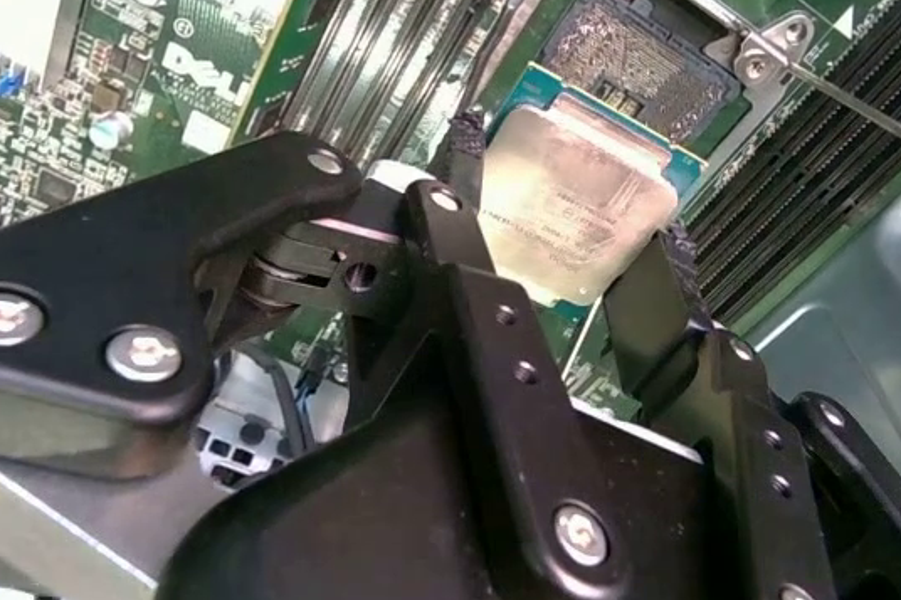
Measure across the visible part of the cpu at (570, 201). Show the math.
Real size ≈ 4.2 cm
Edge pixels: (484, 151), (644, 244)
Size in the image = √((644 - 484)² + (244 - 151)²) = 185 px
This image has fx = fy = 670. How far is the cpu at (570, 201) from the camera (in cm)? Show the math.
Depth = focal length · real size / size in the image = 670 · 4.2 / 185 = 15.2 cm
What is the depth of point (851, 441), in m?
0.108
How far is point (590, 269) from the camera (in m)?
0.155
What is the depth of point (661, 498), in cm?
8.2
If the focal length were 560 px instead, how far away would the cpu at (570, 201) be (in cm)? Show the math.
Depth = focal length · real size / size in the image = 560 · 4.2 / 185 = 12.7 cm
